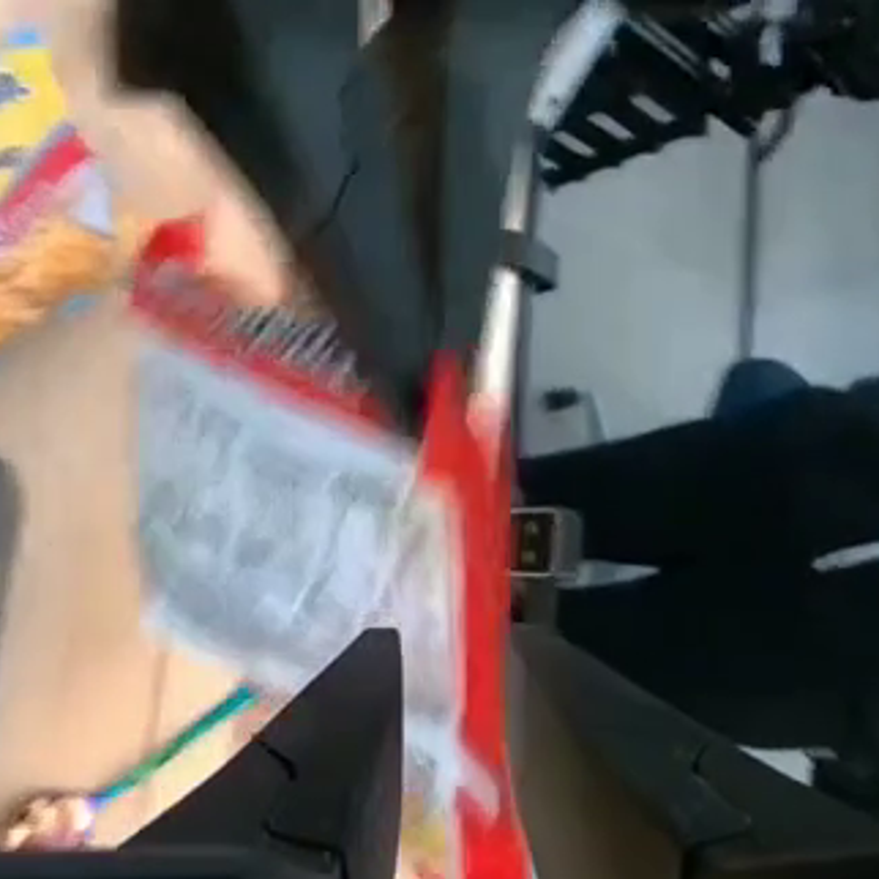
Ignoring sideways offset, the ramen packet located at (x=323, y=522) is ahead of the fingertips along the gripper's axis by 0.04 m.
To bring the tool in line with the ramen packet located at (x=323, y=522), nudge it left.
